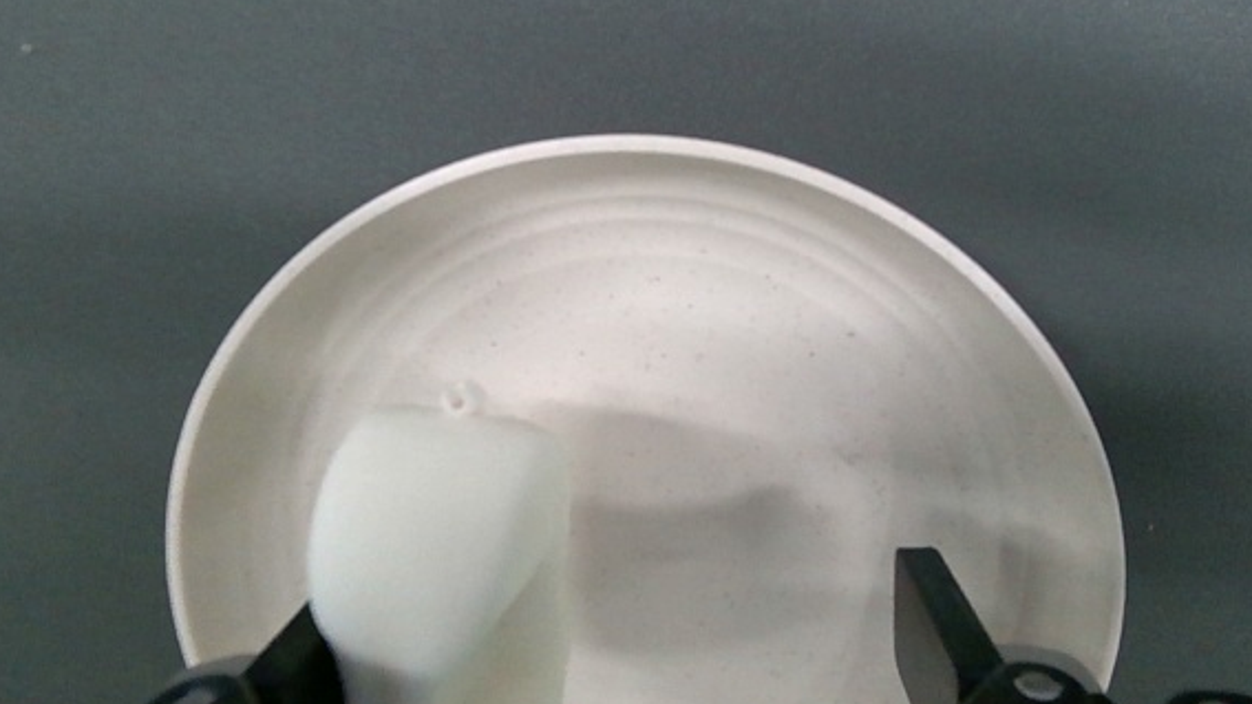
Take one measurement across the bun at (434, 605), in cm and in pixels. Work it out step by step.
Physical size: about 4.5 cm
Edge pixels: (308, 605), (570, 605)
Size in pixels = 570 - 308 = 262 px
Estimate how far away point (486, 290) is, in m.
0.180
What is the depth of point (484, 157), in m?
0.161
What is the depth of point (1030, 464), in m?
0.179
